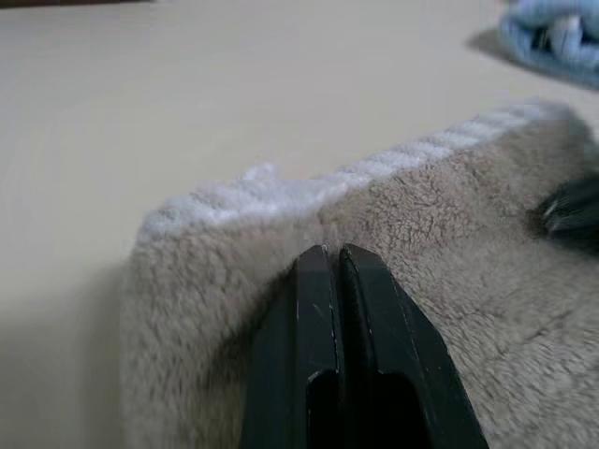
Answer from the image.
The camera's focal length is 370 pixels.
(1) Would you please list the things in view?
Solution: Grey-beige towel, blue fabric item, black gripper fingers, another dark object, pale surface
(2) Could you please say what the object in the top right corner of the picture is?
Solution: It is a bunched-up piece of light blue fabric, possibly a cloth or towel.
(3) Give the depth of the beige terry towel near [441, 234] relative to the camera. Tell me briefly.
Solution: Looks like 10.9 centimetres.
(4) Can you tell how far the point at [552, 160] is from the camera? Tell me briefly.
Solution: That's 13.4 centimetres.
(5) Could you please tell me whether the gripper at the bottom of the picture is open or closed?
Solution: The gripper looks closed, with its two fingers nearly touching at the tips.
